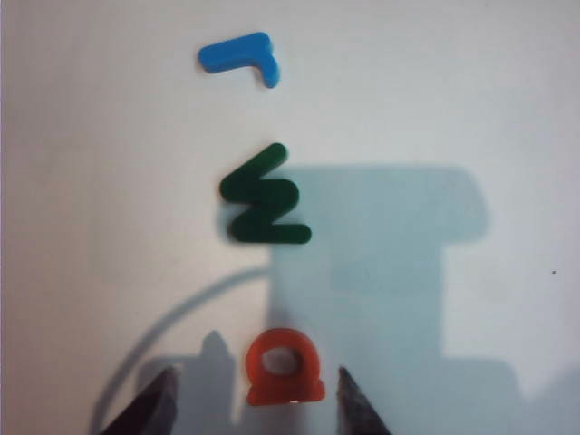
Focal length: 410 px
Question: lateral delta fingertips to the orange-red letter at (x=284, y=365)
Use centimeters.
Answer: Probably 0.5cm right.

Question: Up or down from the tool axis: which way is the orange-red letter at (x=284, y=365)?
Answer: Go down.

